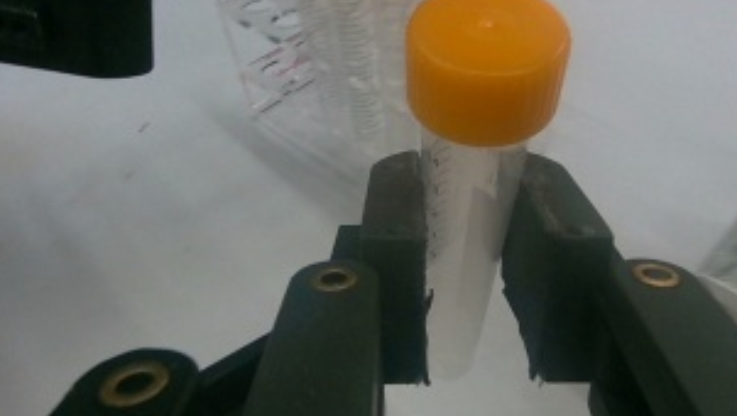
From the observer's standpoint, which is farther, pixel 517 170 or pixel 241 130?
pixel 241 130

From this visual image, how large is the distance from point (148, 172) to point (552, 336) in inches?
10.77

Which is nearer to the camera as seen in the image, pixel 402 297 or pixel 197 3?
pixel 402 297

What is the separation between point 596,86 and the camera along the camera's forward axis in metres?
0.311

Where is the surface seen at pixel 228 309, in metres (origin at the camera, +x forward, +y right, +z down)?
(0.239, -0.060, 0.044)

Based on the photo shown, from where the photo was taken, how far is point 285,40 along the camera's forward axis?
253mm

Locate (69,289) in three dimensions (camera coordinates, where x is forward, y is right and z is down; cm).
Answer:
(25.6, -13.4, 3.7)

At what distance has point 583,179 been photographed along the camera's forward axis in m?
0.262

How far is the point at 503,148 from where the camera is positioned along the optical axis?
0.062 meters

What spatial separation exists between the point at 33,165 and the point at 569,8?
359mm

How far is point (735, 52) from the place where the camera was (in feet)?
1.041

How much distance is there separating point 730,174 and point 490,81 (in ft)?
0.861

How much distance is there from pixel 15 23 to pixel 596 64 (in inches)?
12.01

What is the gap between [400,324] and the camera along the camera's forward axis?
3.01 inches

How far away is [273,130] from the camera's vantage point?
316 mm

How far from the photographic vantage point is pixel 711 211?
0.239 m

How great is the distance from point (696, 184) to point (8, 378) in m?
0.320

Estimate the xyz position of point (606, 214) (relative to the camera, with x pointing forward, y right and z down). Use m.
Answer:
(0.246, 0.115, 0.003)

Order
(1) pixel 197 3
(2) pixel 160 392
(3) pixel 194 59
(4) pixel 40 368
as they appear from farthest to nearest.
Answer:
(1) pixel 197 3 → (3) pixel 194 59 → (4) pixel 40 368 → (2) pixel 160 392

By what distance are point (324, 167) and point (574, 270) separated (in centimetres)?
22.7

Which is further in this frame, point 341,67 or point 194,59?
point 194,59

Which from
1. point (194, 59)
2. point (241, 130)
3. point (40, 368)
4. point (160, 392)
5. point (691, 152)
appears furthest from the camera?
point (194, 59)

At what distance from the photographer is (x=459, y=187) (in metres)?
0.070
